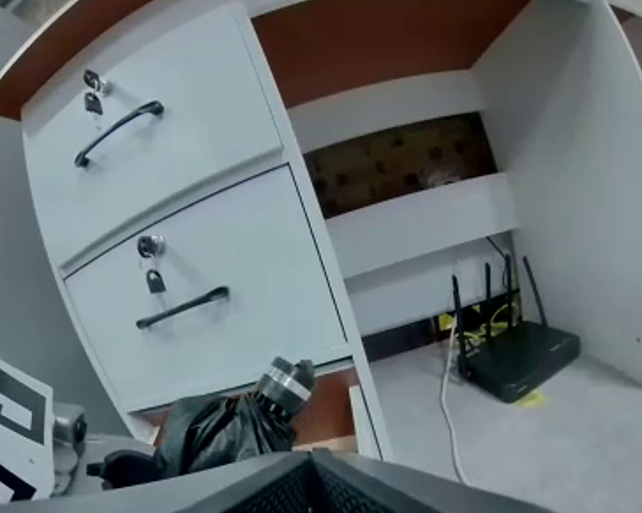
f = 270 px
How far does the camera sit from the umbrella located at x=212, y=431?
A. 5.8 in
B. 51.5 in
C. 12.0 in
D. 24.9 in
A
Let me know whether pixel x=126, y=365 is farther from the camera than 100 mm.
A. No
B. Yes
B
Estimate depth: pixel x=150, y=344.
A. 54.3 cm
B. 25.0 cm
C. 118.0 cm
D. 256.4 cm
B
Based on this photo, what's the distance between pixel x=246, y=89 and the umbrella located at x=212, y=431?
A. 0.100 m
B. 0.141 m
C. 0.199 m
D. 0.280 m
D
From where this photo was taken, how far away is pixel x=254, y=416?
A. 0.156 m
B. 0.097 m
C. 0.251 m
A
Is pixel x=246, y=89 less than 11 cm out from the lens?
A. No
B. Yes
A
